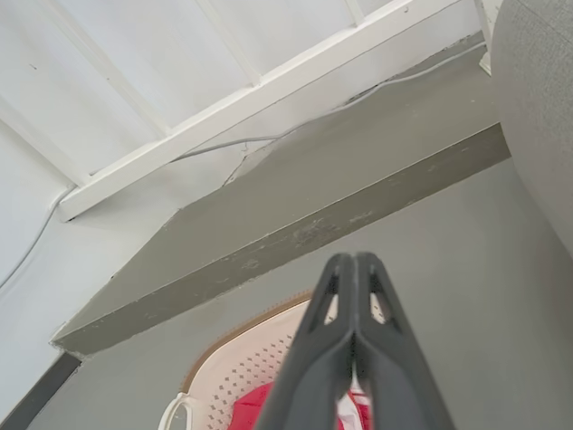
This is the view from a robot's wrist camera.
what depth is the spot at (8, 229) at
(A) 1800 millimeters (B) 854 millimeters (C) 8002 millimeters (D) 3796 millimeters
B
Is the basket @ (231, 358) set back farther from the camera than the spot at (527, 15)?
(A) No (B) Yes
B
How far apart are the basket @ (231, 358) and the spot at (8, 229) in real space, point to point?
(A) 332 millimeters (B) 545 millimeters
B
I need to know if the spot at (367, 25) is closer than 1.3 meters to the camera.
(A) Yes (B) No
A
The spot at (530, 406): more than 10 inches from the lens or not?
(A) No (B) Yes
B
